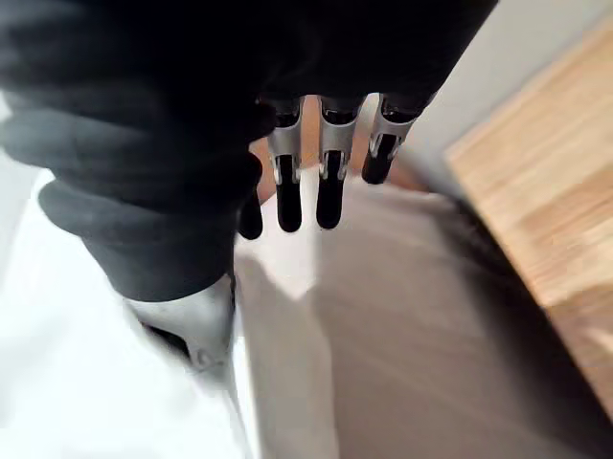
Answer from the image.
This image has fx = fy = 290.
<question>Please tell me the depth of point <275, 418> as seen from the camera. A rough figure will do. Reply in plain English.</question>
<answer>It's roughly 11 centimeters from the lens.</answer>
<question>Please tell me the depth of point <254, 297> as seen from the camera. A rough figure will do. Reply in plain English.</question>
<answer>It's roughly 11 centimeters from the lens.</answer>
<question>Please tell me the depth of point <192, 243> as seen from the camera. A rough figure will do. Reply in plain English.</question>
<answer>It's roughly 7 centimeters from the lens.</answer>
